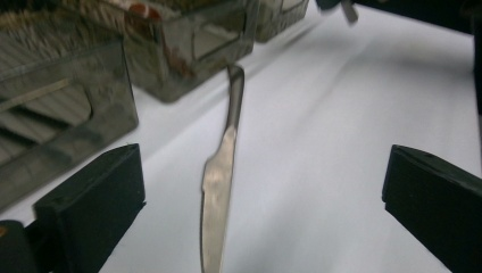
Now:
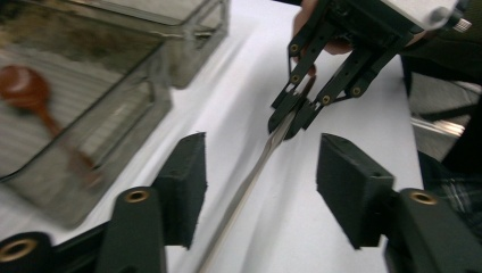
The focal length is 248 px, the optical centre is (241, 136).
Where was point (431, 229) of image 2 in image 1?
on the gripper
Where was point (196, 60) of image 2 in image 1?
[277, 23]
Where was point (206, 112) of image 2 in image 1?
[279, 61]
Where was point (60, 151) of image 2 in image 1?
[186, 25]
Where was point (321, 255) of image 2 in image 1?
[367, 170]
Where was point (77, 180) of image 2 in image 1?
[185, 60]
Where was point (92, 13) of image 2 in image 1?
out of view
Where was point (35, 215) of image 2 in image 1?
[142, 91]
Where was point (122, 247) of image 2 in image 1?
on the gripper
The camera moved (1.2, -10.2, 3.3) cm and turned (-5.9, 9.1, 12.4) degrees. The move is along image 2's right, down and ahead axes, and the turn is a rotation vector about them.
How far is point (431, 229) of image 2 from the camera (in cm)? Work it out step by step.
In image 1: it moves with the camera, so can't triangulate
Estimated depth ≈ 5.5 cm
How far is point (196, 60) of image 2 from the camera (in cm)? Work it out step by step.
In image 1: (277, 23)
Lens distortion: small
Without the rotation = (277, 23) rotated by (5.9, -9.1, -12.4) degrees = (209, -10)
Parallax in y = -10 − 60 = -70 px
Pixels from centre = -10 − 136 = -146 px
Depth = (focal length × move down − pixels from centre × move ahead) / parallax = (248 × (-10.2) − (-146) × 3.3) / (-70) = (-2529.6 − (-481.8)) / (-70) = -2047.8 / (-70) = 29.3 cm
